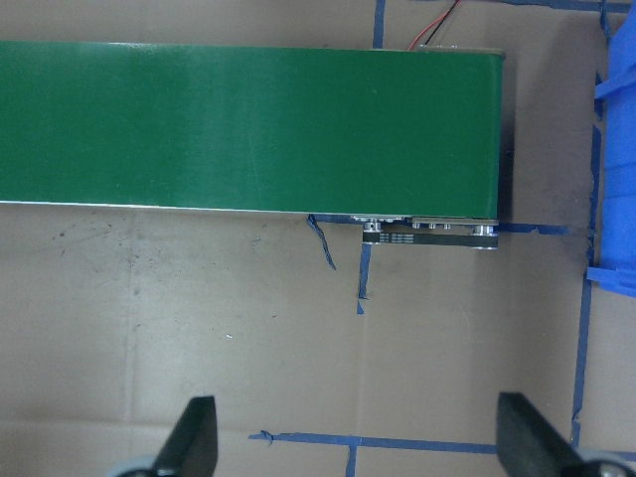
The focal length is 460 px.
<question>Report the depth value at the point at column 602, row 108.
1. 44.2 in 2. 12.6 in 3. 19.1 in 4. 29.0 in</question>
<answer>3</answer>
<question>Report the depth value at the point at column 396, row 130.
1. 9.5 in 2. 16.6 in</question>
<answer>2</answer>
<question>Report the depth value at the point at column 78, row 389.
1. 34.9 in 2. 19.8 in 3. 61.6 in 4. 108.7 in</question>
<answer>2</answer>
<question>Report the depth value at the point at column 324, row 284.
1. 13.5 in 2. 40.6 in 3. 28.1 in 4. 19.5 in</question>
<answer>4</answer>
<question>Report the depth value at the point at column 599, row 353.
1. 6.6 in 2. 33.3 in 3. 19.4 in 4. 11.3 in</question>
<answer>3</answer>
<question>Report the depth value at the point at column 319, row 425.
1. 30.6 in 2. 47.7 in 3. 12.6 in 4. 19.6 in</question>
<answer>4</answer>
